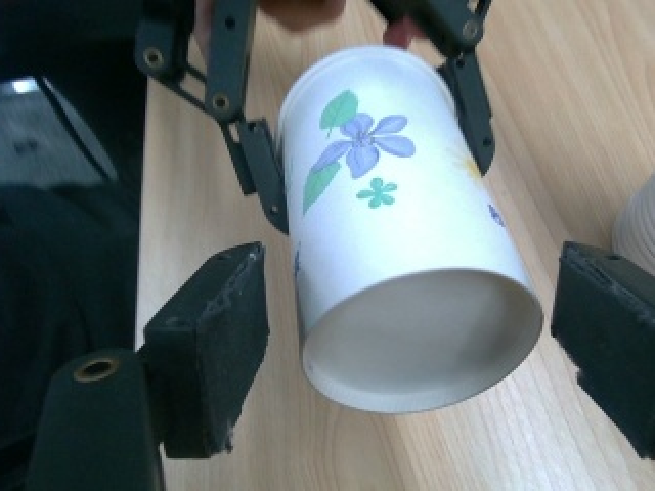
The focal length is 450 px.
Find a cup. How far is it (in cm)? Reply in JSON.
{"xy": [400, 234], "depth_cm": 9.5}
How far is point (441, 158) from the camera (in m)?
0.11
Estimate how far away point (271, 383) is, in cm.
20.9
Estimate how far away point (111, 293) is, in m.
0.27
